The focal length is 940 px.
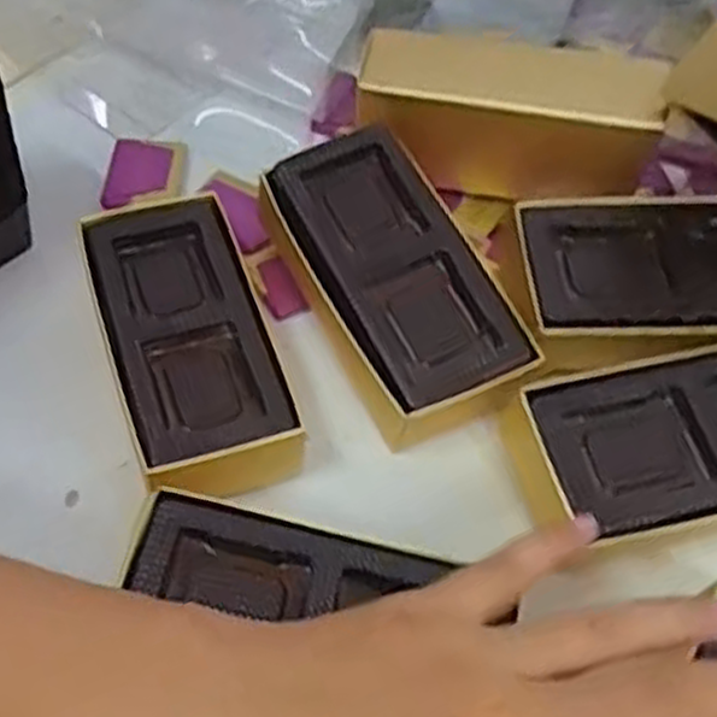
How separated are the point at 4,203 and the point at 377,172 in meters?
0.14

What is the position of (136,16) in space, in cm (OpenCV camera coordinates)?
(-11.2, -17.1, 46.6)

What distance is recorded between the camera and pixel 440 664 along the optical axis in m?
0.23

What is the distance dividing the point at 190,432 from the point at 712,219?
0.695ft

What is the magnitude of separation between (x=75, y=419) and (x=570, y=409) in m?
0.17

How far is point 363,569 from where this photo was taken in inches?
10.98

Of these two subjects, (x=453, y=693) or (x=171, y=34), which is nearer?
(x=453, y=693)

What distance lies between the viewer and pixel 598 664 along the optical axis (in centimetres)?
23.8

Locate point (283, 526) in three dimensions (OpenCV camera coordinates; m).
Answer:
(-0.023, 0.051, 0.283)

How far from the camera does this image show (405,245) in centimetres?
34.4

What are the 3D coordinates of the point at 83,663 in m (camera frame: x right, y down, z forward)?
(-0.064, 0.071, 0.211)

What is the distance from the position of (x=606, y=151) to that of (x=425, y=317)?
0.343 feet

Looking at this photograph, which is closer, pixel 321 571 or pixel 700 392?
pixel 321 571

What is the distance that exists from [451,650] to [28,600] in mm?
105

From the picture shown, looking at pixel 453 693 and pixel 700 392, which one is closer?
pixel 453 693

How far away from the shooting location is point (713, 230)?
372mm

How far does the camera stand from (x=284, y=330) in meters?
0.37

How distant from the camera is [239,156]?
0.44 m

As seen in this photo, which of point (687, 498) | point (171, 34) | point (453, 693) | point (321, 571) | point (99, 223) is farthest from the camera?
point (171, 34)

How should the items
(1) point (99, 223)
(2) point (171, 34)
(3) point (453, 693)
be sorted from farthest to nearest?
(2) point (171, 34) > (1) point (99, 223) > (3) point (453, 693)

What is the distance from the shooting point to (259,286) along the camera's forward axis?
370 mm

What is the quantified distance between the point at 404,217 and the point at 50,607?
7.55 inches

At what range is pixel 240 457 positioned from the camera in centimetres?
30.0
